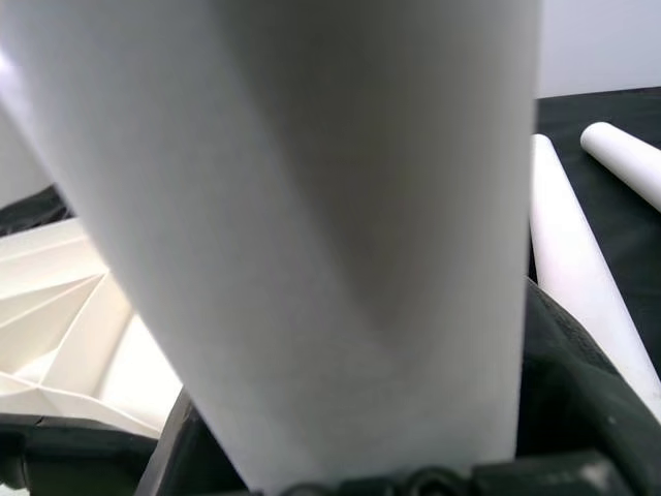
What's the z-distance of the spot at pixel (x=163, y=137) from the camera? Answer: About 4.6 centimeters
When you look at this picture and think about how far things are from the camera, which would you say is nearer, the spot at pixel (x=117, y=30) or the spot at pixel (x=128, y=386)? Answer: The spot at pixel (x=117, y=30)
Who's closer to the camera, the spot at pixel (x=636, y=136) or the spot at pixel (x=463, y=465)? Answer: The spot at pixel (x=463, y=465)
How far from the camera would you say the spot at pixel (x=489, y=92) is? Answer: About 4.8 centimeters
